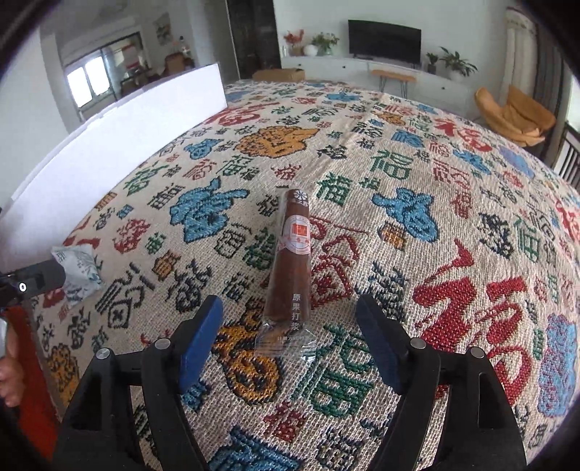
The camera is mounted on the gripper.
Estimate depth: the spot at pixel (x=439, y=336).

About 9.8 centimetres.

Depth to the spot at pixel (x=411, y=312), please.

About 11.0 centimetres.

Estimate how far the spot at pixel (x=201, y=284) lies from the spot at pixel (x=411, y=312) in the physical scene.

About 13.1 centimetres.

I need to know if the spot at pixel (x=201, y=284) is closer than 20 centimetres to the camera. Answer yes or no.

Yes.

Report the depth value at the spot at pixel (x=164, y=303).

About 12.9 centimetres.

The spot at pixel (x=194, y=339) or the spot at pixel (x=429, y=112), which one's closer?

The spot at pixel (x=194, y=339).

Distance of the spot at pixel (x=220, y=196) from camera < 8 centimetres? Answer yes or no.

No.

